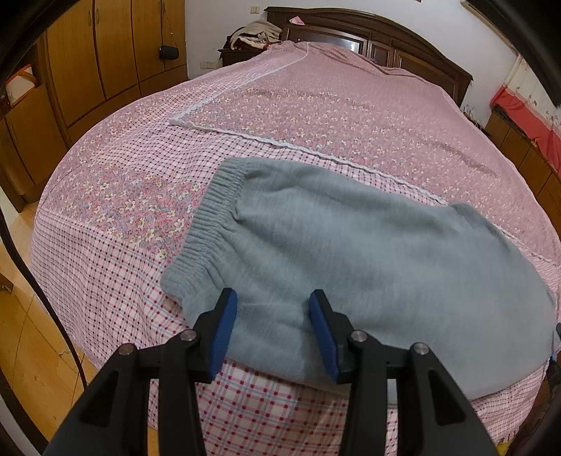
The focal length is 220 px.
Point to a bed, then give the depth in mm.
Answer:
[105, 225], 154 mm

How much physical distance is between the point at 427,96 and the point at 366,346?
1.542 meters

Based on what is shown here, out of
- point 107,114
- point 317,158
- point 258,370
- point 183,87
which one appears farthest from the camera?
point 107,114

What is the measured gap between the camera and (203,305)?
113 millimetres

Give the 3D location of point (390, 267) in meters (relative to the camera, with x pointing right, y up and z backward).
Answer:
(0.081, -0.019, -0.130)

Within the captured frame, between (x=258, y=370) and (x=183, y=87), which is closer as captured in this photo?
(x=258, y=370)

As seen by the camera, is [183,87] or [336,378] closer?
[336,378]

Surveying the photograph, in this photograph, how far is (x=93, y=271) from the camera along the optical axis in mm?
139

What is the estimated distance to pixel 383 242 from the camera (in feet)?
0.478

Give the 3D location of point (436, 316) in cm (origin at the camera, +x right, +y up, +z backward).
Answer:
(11.4, -5.3, -10.9)

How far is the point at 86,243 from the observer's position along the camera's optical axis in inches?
5.71

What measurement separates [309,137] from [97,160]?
0.266m

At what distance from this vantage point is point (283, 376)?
93 mm

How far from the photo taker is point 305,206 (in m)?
0.158

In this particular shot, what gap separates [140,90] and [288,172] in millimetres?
1988

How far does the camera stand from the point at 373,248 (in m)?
0.139

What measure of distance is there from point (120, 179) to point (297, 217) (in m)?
0.187

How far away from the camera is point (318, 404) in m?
0.085
